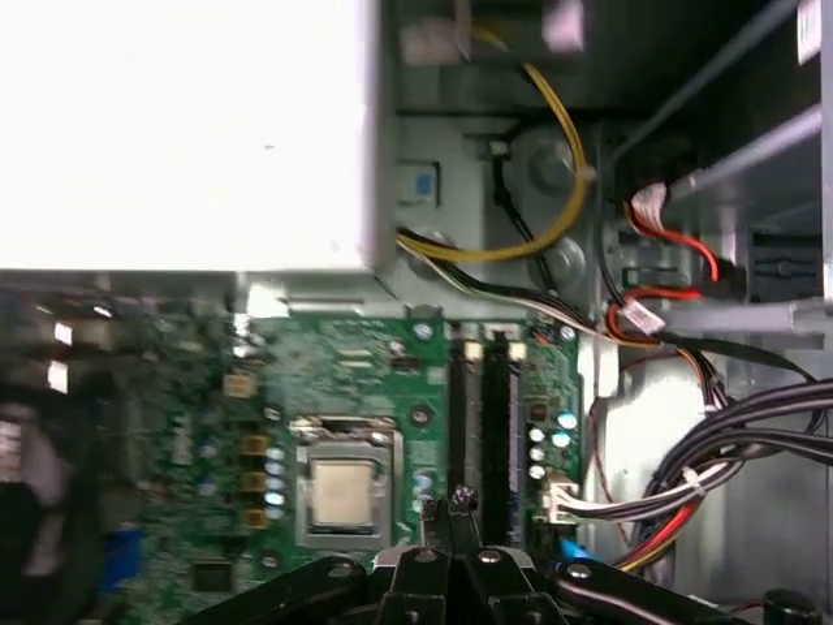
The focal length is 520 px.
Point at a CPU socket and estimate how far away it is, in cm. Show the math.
Position in the image: (345, 485)
Endpoints: (297, 494), (392, 494)
Size in the image = 392 − 297 = 95 px
Real size ≈ 4.7 cm
Depth = focal length × real size ÷ size in the image = 520 × 4.7 ÷ 95 = 25.7 cm
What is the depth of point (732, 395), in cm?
21.8
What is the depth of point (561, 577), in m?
0.100
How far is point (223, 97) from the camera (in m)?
0.122
